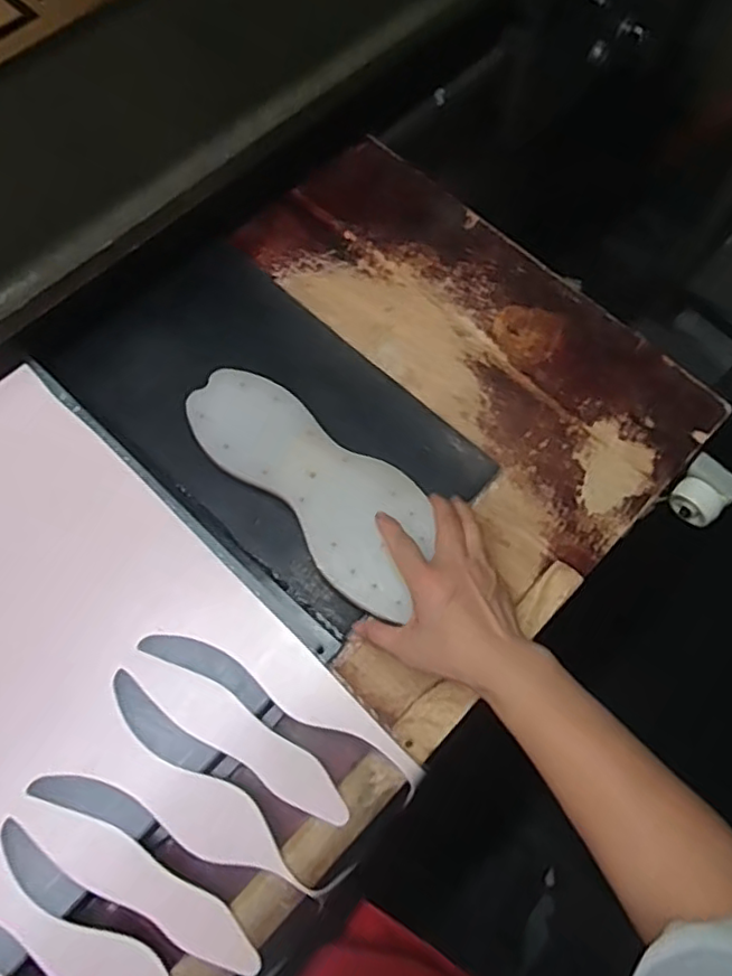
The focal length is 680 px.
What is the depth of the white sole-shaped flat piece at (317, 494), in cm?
55.4
